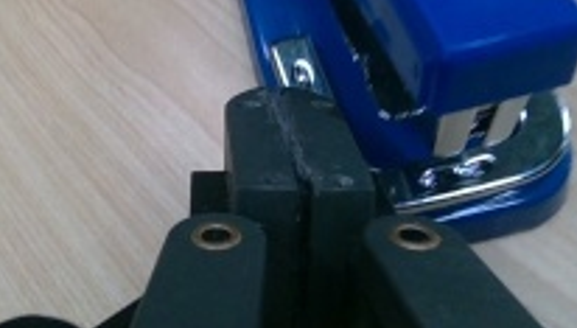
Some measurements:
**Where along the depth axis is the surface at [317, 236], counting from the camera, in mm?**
78 mm.

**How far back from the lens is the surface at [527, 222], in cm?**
13 cm.

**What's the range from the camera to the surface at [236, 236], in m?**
0.07 m.

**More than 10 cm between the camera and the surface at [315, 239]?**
No.

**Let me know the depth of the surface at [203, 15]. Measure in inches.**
6 in.

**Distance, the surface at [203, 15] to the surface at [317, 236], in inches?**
4 in.

